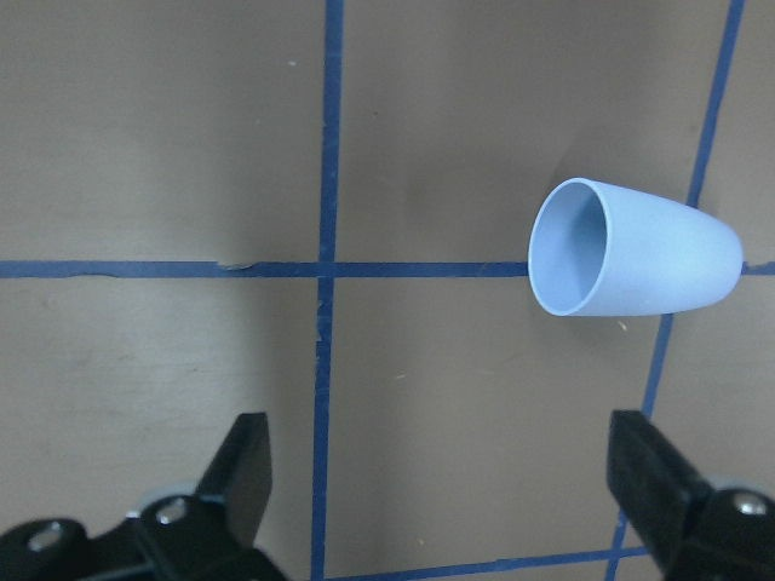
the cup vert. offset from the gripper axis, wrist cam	3.0 cm up.
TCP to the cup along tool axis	14.2 cm.
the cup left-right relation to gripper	Right.
